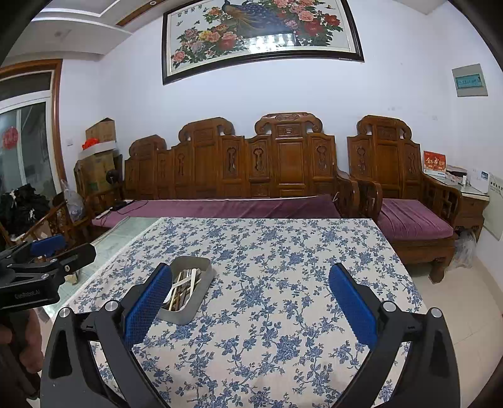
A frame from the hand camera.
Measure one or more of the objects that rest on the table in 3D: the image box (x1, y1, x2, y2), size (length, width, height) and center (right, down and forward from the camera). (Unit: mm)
- gray plastic tray: [157, 256, 216, 325]; [227, 143, 50]; [-164, 219, 460] mm

